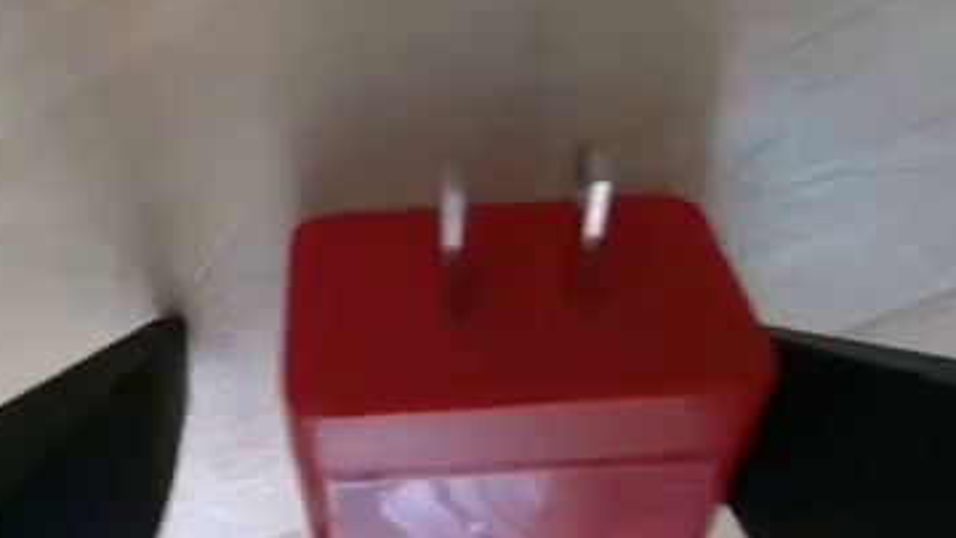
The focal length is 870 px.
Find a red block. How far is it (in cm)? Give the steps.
Pixel: (520, 414)
Opposite edges: (293, 442), (756, 416)
Span in the image = √((756 - 293)² + (442 - 416)²) = 464 px
True span ≈ 4.1 cm
Depth = focal length × true span / span in the image = 870 × 4.1 / 464 = 7.7 cm
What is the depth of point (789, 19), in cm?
8.3
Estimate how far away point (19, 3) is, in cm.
8.0
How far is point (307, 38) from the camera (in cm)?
8.3
